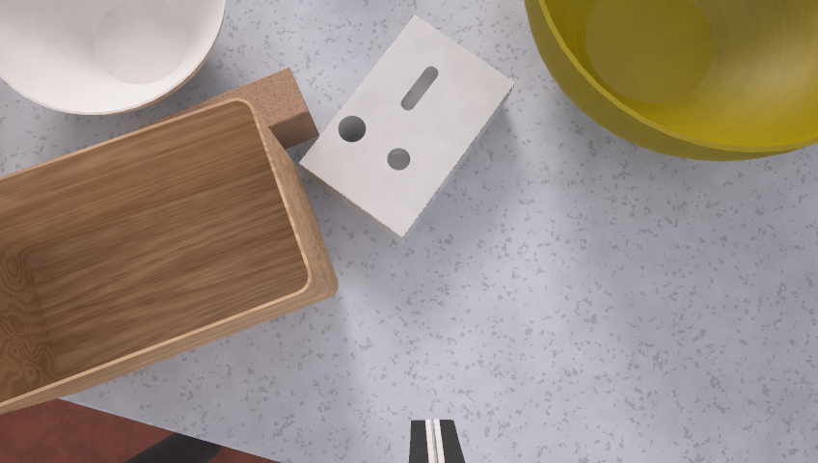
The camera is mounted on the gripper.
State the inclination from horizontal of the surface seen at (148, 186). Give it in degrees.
90
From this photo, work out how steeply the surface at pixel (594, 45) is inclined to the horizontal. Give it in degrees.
0
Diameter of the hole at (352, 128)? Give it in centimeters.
1.9
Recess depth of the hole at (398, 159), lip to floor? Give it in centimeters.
1.3
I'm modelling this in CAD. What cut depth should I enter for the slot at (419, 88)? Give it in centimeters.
1.0
